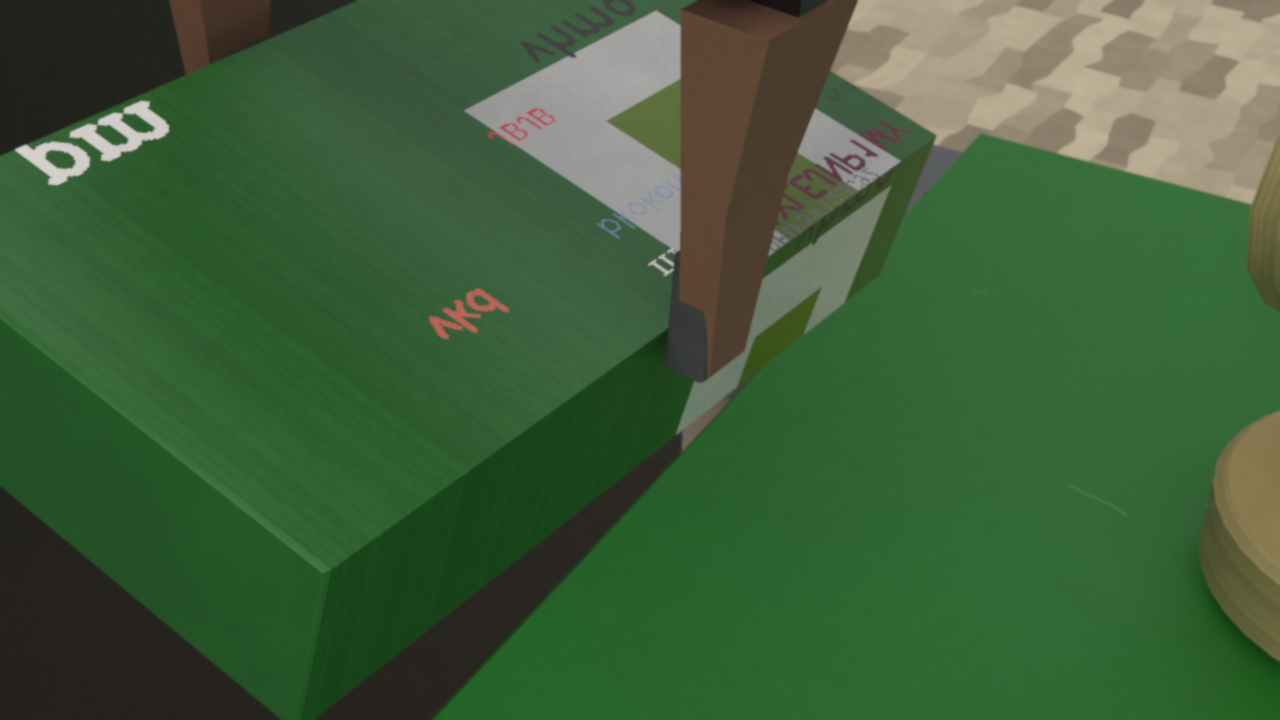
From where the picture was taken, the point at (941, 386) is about 76.9 cm away.
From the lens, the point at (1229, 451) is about 68.1 cm away.
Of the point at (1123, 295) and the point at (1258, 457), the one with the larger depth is the point at (1123, 295).
